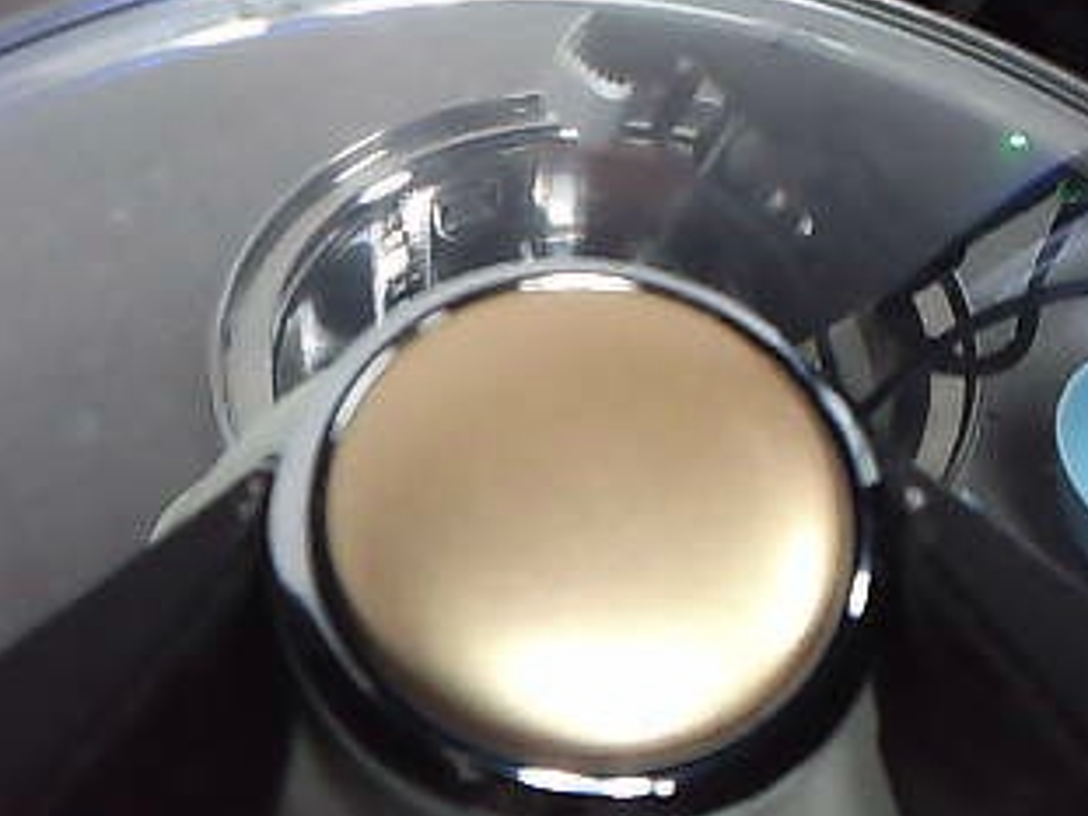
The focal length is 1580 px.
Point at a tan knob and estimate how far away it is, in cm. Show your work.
Location: (589, 509)
Endpoints: (327, 539), (851, 519)
Size in the image = √((851 - 327)² + (539 - 519)²) = 524 px
Real size ≈ 3.5 cm
Distance from the camera = focal length × real size / size in the image = 1580 × 3.5 / 524 = 10.6 cm
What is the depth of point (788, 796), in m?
0.109
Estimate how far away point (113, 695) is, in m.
0.091
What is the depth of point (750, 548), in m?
0.105
